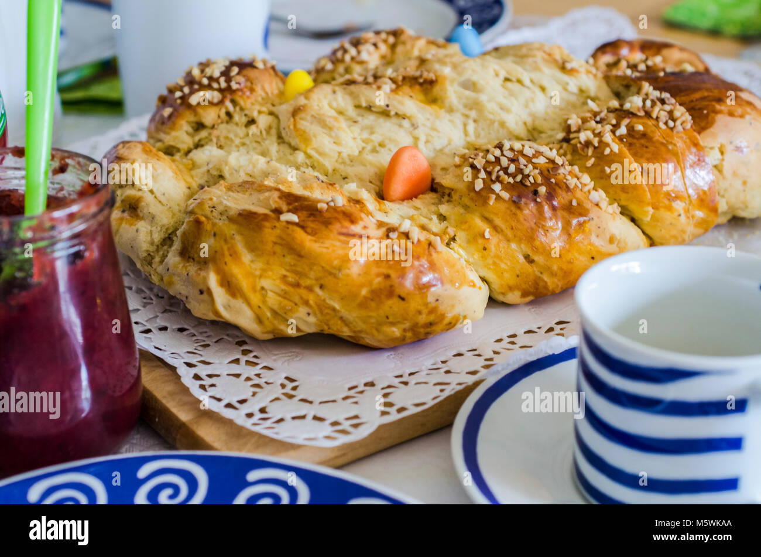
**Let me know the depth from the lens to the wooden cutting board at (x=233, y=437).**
About 52.0cm.

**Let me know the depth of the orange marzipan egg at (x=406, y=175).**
About 59.9cm.

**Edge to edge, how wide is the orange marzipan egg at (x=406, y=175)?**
Maybe 2.3cm.

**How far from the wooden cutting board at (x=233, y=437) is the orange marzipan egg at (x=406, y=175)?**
About 16.1cm, straight-line.

